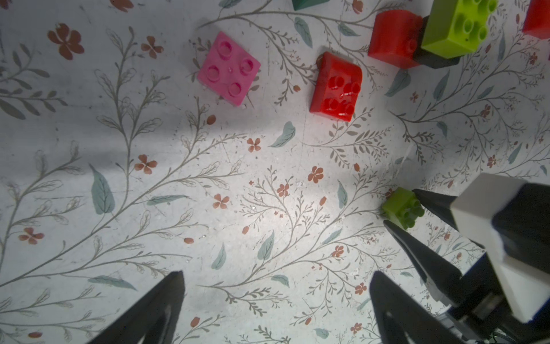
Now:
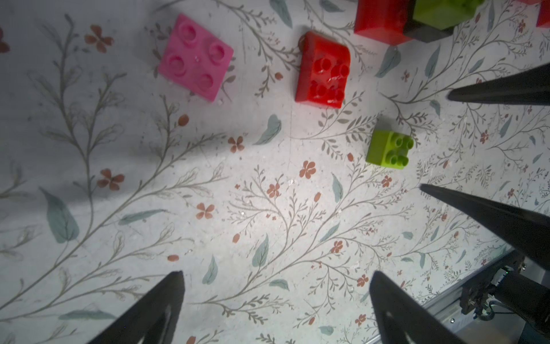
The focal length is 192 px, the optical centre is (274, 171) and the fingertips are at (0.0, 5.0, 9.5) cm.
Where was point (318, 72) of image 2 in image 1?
[332, 88]
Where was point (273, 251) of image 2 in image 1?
[278, 247]
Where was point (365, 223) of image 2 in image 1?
[367, 232]
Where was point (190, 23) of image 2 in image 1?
[227, 39]
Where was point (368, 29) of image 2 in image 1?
[380, 53]
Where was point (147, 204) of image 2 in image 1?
[173, 189]
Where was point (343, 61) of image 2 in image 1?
[356, 79]
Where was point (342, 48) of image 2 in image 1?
[355, 69]
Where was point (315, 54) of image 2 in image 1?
[331, 72]
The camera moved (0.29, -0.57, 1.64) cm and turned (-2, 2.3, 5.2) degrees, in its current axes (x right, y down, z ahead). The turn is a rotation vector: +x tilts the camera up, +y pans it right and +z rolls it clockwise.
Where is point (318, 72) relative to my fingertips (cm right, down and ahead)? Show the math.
Same point in image 1: (332, 88)
Lens distortion: small
Without the rotation = (332, 88) rotated by (2, -2.3, -5.2) degrees = (316, 76)
Parallax in y = 76 - 72 = 4 px, too small to triangulate
Depth by eye ≈ 13.4 cm
Right of the camera ≈ 3.0 cm
Down from the camera ≈ -6.5 cm
From the fingertips = (right, down, depth) - fingertips = (3.0, -6.5, 13.4) - (0.0, 5.0, 9.5) = (3.0, -11.5, 3.9) cm
Between the fingers? no
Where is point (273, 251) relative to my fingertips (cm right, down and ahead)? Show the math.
Same point in image 1: (278, 247)
Lens distortion: small
Without the rotation = (278, 247) rotated by (2, -2.3, -5.2) degrees = (277, 239)
Parallax in y = 239 - 251 = -12 px
Pixels from centre = 239 - 171 = 68 px
Depth = (focal length * move down - pixels from centre * move ahead) / parallax = (192 * (-0.57) - 68 * 1.64) / (-12) = (-109.44 - 111.52) / (-12) = -220.96 / (-12) = 18.4 cm
Right of the camera ≈ -0.1 cm
Down from the camera ≈ 7.2 cm
From the fingertips = (right, down, depth) - fingertips = (-0.1, 7.2, 18.4) - (0.0, 5.0, 9.5) = (-0.1, 2.2, 8.9) cm
Between the fingers? no
